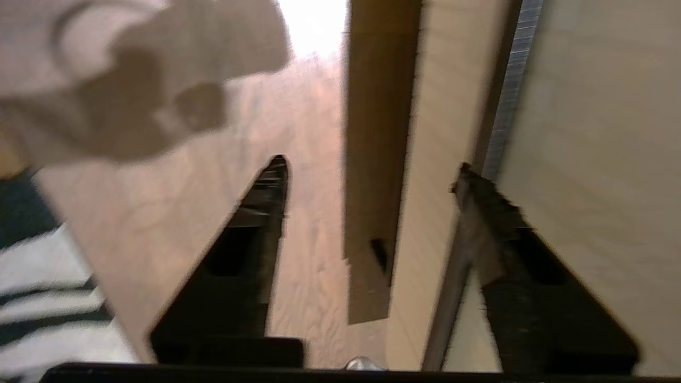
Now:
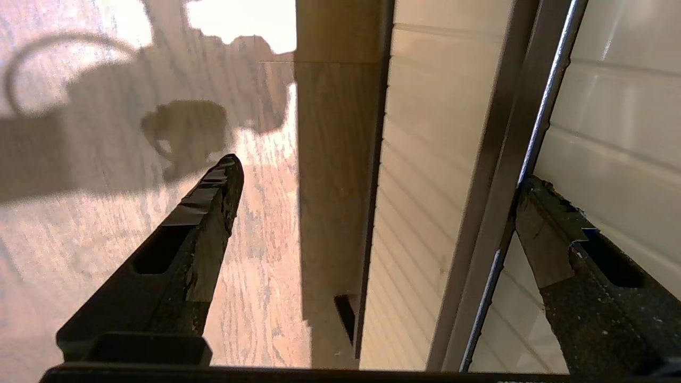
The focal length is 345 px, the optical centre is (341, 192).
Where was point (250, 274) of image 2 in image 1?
[300, 217]
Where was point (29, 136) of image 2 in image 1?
[141, 98]
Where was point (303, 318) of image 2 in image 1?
[343, 257]
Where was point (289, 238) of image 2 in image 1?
[333, 185]
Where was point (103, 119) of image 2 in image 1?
[194, 84]
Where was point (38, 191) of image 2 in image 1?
[145, 142]
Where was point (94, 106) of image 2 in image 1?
[188, 73]
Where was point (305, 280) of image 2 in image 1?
[346, 223]
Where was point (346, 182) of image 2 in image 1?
[383, 138]
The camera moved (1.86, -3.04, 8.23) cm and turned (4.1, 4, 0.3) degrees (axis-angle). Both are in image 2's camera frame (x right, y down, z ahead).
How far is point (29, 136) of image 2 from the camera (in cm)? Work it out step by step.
Same point in image 1: (141, 98)
Lens distortion: small
Without the rotation = (141, 98) rotated by (-4.1, -4, -0.3) degrees = (111, 122)
Shift in x = 111 - 29 = 82 px
Pixels from centre = 111 - 341 = -230 px
Depth = (focal length × move right - pixels from centre × move ahead) / shift = (345 × 1.86 - (-230) × 8.23) / 82 = (641.7 - (-1892.9)) / 82 = 2534.6 / 82 = 30.9 cm
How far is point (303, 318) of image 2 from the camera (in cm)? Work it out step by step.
Same point in image 1: (343, 257)
Lens distortion: small
Without the rotation = (343, 257) rotated by (-4.1, -4, -0.3) degrees = (319, 283)
Shift in y = 283 - 318 = -35 px
Pixels from centre = 283 - 192 = 91 px
Depth = (focal length × move down - pixels from centre × move ahead) / shift = (345 × (-3.04) - 91 × 8.23) / (-35) = (-1048.8 - 748.93) / (-35) = -1797.73 / (-35) = 51.4 cm
